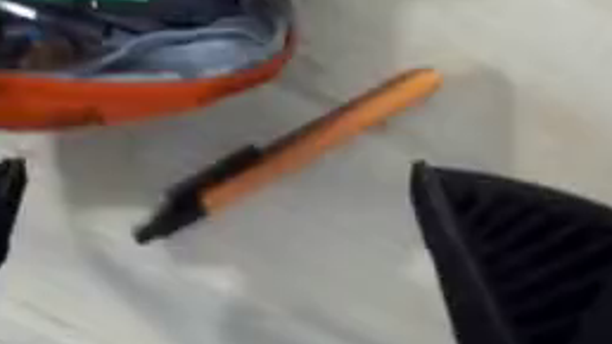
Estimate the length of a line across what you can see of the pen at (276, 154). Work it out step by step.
True size ≈ 14.4 cm
Edges: (135, 228), (436, 72)
Apparent size = √((436 − 135)² + (228 − 72)²) = 339 px
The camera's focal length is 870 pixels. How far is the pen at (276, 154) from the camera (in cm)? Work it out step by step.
Depth = focal length × true size / apparent size = 870 × 14.4 / 339 = 37.0 cm
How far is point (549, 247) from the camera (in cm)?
14.7
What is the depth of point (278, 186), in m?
0.374
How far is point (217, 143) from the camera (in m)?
0.370
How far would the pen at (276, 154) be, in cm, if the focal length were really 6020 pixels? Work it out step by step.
Depth = focal length × true size / apparent size = 6020 × 14.4 / 339 = 255.7 cm
